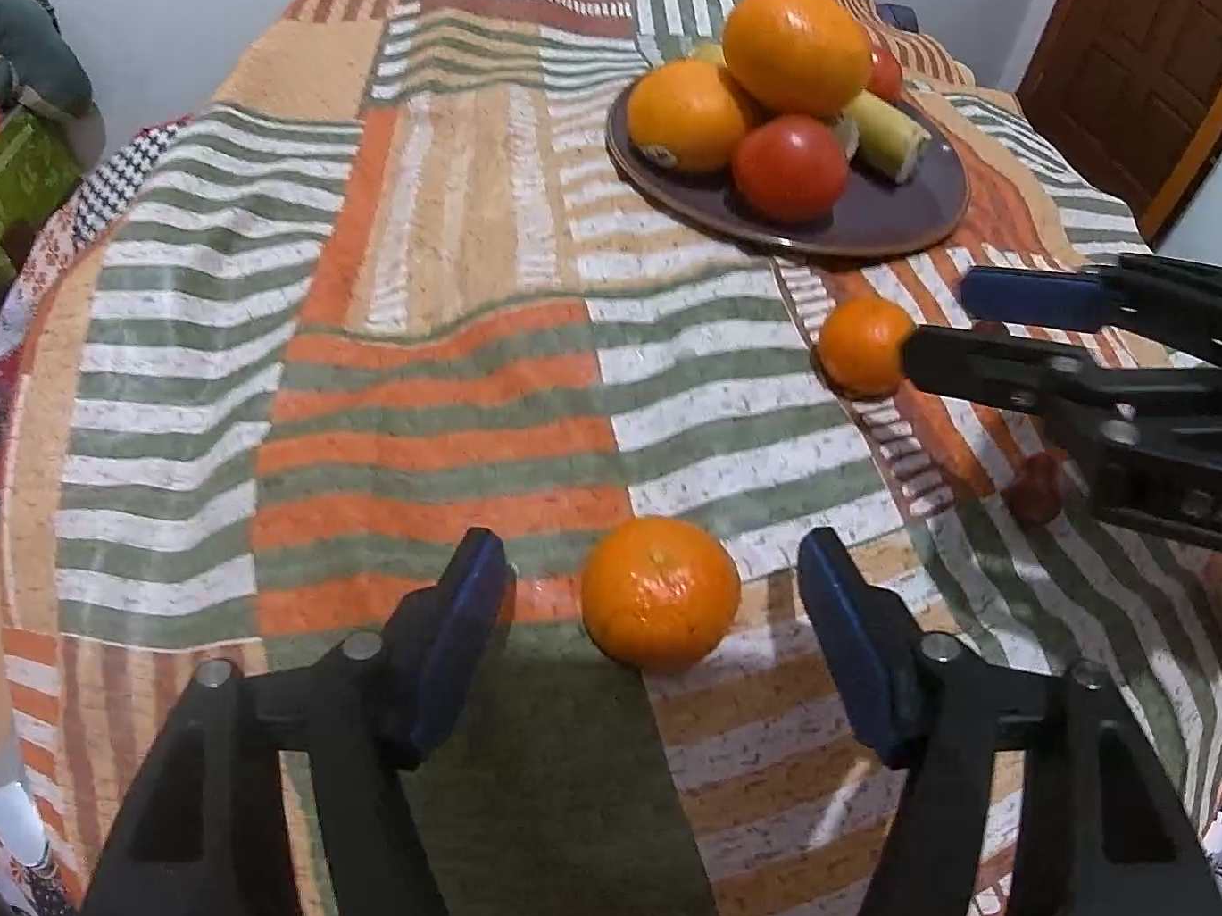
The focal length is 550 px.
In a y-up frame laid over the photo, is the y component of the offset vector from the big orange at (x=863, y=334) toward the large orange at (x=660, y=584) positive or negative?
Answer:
negative
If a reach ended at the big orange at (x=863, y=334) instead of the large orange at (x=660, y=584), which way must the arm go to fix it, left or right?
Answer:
left
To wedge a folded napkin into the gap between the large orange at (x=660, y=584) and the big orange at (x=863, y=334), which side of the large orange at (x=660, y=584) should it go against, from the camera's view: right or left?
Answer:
right
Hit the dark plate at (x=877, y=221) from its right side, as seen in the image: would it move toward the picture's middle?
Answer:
yes
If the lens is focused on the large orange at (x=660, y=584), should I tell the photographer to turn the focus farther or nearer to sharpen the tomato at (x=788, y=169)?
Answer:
farther
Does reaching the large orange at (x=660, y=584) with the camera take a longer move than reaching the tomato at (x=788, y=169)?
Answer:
no
